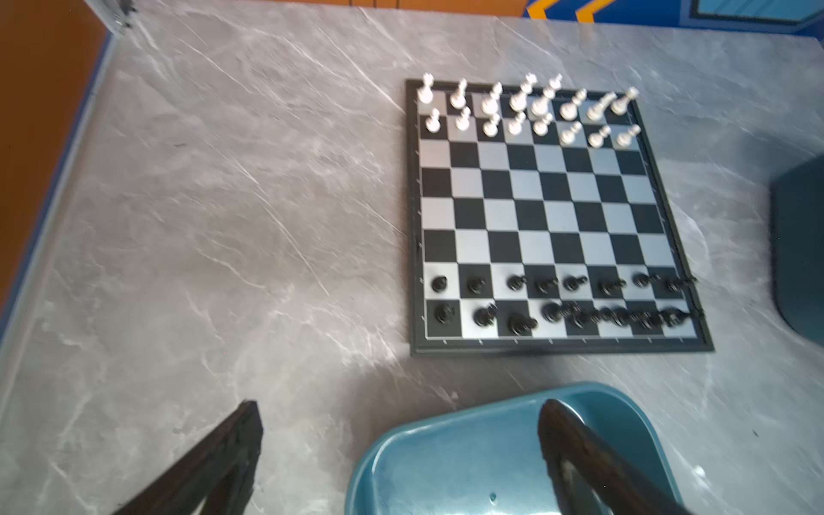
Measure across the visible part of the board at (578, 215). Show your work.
Real size: about 31.2 cm
Endpoints: (410, 217), (670, 214)
Size in pixels = sqrt((670 - 410)^2 + (217 - 214)^2) = 260 px
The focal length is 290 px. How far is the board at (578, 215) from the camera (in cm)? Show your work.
Depth = focal length * real size / size in pixels = 290 * 31.2 / 260 = 34.8 cm
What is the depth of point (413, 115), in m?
0.355
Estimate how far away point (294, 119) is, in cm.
36.5
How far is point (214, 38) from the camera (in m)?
0.394
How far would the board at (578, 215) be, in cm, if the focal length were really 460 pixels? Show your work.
Depth = focal length * real size / size in pixels = 460 * 31.2 / 260 = 55.2 cm
